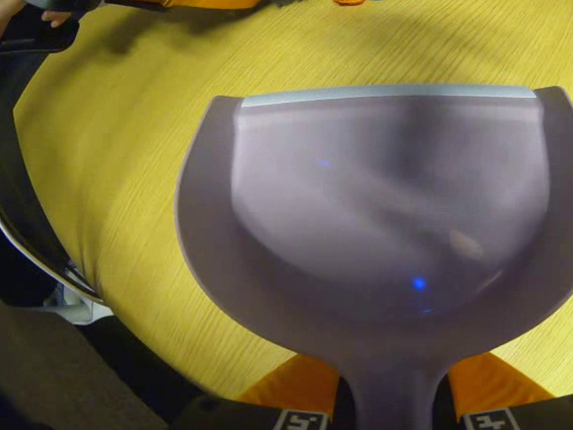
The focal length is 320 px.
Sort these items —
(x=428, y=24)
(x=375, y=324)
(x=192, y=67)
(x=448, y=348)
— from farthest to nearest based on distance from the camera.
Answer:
1. (x=192, y=67)
2. (x=428, y=24)
3. (x=375, y=324)
4. (x=448, y=348)

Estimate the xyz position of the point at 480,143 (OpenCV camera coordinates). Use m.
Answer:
(0.106, -0.045, 0.146)

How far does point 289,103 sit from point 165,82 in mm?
155

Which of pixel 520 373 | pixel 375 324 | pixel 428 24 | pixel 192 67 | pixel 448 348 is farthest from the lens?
pixel 192 67

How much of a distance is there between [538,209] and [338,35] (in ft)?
0.655

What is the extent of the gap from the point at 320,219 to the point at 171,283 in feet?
0.436

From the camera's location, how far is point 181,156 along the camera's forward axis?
235mm

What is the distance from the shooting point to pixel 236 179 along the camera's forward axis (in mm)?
194

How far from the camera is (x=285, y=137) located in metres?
0.187

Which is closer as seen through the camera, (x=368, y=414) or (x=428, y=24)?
(x=368, y=414)

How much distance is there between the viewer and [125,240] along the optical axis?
24.9 centimetres

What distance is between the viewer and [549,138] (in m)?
0.127

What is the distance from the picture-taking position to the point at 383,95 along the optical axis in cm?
16.4

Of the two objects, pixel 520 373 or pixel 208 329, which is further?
pixel 208 329

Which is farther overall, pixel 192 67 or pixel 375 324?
pixel 192 67

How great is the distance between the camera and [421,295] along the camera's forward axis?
0.149 meters

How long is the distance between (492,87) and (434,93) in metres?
0.037

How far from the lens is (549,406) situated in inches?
1.98

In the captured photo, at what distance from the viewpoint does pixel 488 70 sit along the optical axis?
0.533 feet

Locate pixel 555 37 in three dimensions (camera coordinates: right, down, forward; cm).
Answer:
(19.9, -16.4, 14.3)

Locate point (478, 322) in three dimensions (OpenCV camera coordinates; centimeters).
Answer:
(8.3, 5.9, 11.8)

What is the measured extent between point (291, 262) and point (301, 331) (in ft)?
0.160

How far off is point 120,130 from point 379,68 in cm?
24.6
